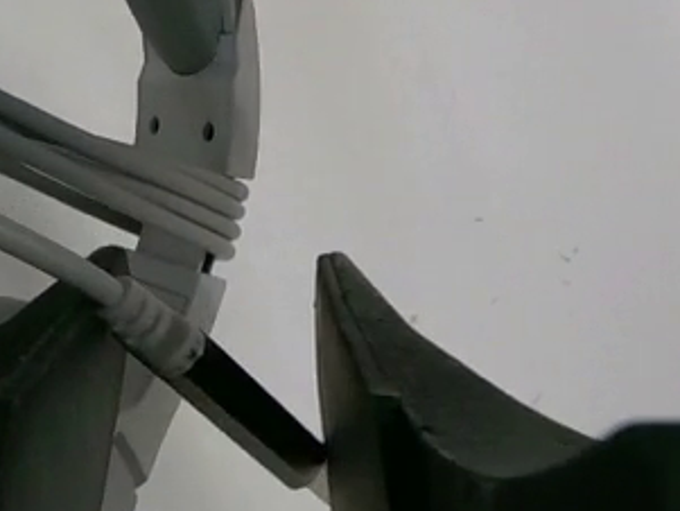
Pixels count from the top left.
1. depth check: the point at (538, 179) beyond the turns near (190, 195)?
yep
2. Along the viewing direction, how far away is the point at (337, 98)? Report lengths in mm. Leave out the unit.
429
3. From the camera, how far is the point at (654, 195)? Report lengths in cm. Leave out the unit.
61.3
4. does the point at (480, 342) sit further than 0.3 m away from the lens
yep
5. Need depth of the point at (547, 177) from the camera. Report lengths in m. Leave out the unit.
0.538
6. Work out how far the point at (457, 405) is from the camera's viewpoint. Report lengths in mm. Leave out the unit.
86
